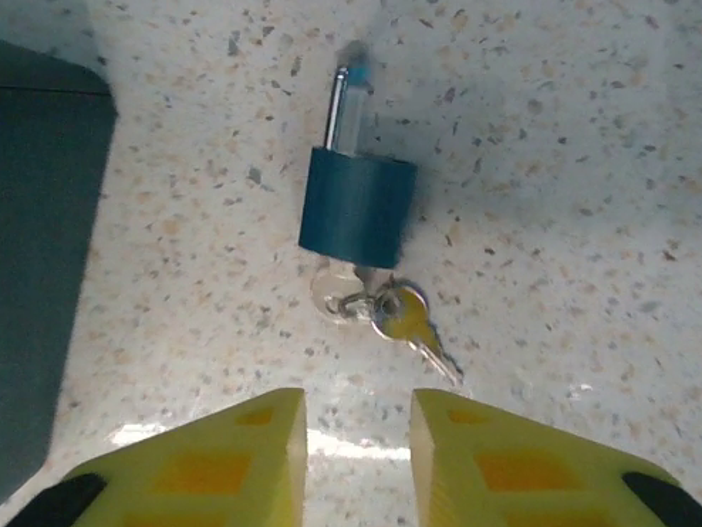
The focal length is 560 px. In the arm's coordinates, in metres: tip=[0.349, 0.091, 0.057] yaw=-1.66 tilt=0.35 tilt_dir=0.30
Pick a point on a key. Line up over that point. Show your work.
Key: at (400, 310)
Going straight down, the gripper lands at: (383, 323)
Gap right in the picture ≈ 0.004 m
Gap up in the picture ≈ 0.004 m
Picture right, in the arm's axes = (cos(yaw), sin(yaw)) = (cos(-1.66), sin(-1.66)) = (-0.089, -0.996)
Picture up, in the arm's axes = (-sin(yaw), cos(yaw)) = (0.996, -0.089)
Move = gap right × picture right + gap up × picture up = 0.004 × (-0.089, -0.996) + 0.004 × (0.996, -0.089) = (0.004, -0.004) m
New position = tip + move = (0.349, 0.091) + (0.004, -0.004) = (0.353, 0.087) m
Distance to move = √(0.004² + (-0.004)²) = 0.006 m
Lined up before moving (within 0.02 m)? 0.006 < 0.02, so yes
